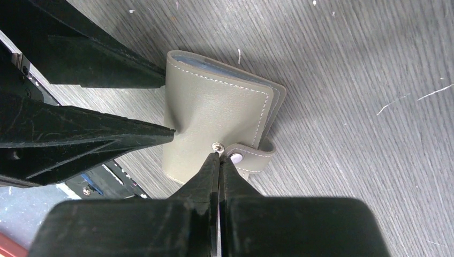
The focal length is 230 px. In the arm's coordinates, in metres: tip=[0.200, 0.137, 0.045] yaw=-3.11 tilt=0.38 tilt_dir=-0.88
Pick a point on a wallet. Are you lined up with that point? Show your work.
Wallet: at (224, 101)
Spot straight below the gripper: (222, 152)
Offset right in the picture ~ 0.001 m
Offset up in the picture ~ 0.038 m
Picture right, in the arm's axes = (cos(yaw), sin(yaw)) = (cos(-3.11), sin(-3.11)) = (-1.000, -0.032)
Picture up, in the arm's axes = (-sin(yaw), cos(yaw)) = (0.032, -1.000)
Move = offset right * picture right + offset up * picture up = 0.001 * (-1.000, -0.032) + 0.038 * (0.032, -1.000) = (0.000, -0.038) m
Target = tip + move = (0.200, 0.137) + (0.000, -0.038) = (0.200, 0.099) m
Length of the move = sqrt(0.000**2 + (-0.038)**2) = 0.038 m
Lined up (within 0.02 m)? 0.038 >= 0.02, so no
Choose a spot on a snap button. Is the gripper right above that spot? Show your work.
Snap button: at (239, 159)
Spot straight below the gripper: (222, 152)
Offset right in the picture ~ 0.012 m
Offset up in the picture ~ 0.001 m
Picture right, in the arm's axes = (cos(yaw), sin(yaw)) = (cos(-3.11), sin(-3.11)) = (-1.000, -0.032)
Picture up, in the arm's axes = (-sin(yaw), cos(yaw)) = (0.032, -1.000)
Move = offset right * picture right + offset up * picture up = 0.012 * (-1.000, -0.032) + 0.001 * (0.032, -1.000) = (-0.012, -0.001) m
Target = tip + move = (0.200, 0.137) + (-0.012, -0.001) = (0.188, 0.136) m
Length of the move = sqrt((-0.012)**2 + (-0.001)**2) = 0.012 m
Lined up (within 0.02 m)? 0.012 < 0.02, so yes
